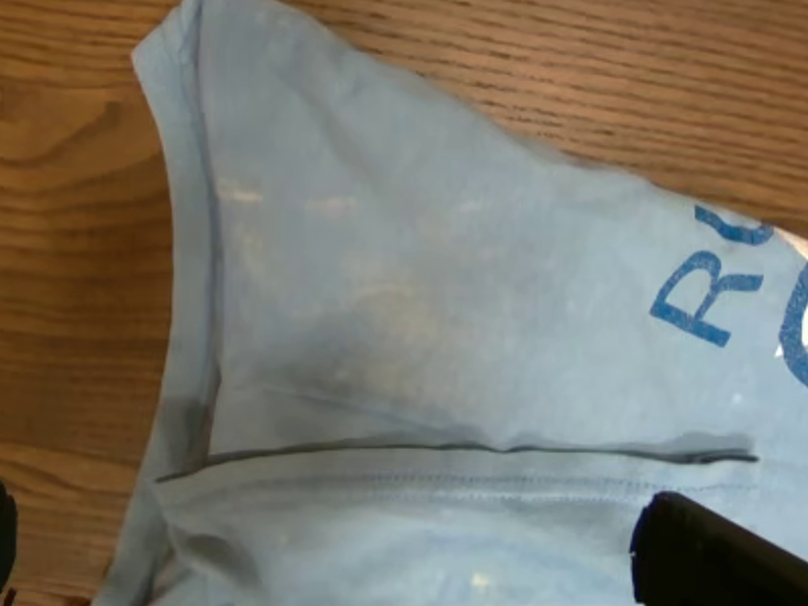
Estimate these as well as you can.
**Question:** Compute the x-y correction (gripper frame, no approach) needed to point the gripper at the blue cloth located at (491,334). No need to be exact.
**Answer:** Right by 5 cm, down by 4 cm.

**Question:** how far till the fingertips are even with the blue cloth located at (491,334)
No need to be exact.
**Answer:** 12 cm.

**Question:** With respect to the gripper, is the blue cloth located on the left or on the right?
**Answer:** Right.

